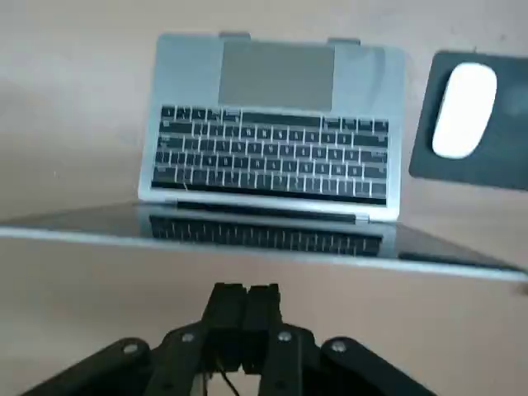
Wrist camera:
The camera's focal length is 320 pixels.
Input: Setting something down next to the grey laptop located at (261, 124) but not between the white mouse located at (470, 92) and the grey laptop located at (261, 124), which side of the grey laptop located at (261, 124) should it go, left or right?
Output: left
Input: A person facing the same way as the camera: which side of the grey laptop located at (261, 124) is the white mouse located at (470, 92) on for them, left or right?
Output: right
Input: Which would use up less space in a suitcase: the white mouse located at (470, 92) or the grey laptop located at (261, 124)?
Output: the white mouse
